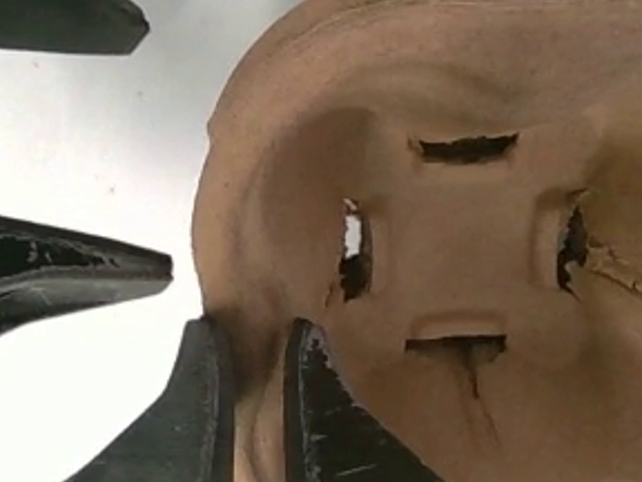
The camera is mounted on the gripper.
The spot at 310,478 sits 8 centimeters from the camera.
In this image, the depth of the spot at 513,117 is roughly 14 centimeters.
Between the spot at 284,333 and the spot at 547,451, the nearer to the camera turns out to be the spot at 284,333.
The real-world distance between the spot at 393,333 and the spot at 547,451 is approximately 4 centimeters.
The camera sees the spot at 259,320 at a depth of 14 centimeters.
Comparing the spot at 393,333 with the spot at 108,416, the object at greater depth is the spot at 108,416.
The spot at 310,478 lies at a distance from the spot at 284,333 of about 6 centimeters.
